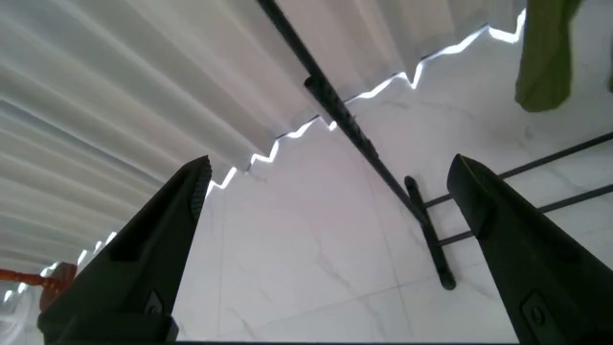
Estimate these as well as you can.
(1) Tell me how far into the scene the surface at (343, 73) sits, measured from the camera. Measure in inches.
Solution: 54.4 inches.
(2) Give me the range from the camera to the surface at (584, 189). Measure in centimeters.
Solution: 87.7 centimeters.
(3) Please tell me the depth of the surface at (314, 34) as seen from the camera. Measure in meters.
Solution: 1.217 meters.
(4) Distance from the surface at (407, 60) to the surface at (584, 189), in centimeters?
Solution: 76.9 centimeters.
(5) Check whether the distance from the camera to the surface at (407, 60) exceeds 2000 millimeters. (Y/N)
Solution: N.
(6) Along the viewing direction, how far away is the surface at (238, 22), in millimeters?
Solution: 1092 millimeters.
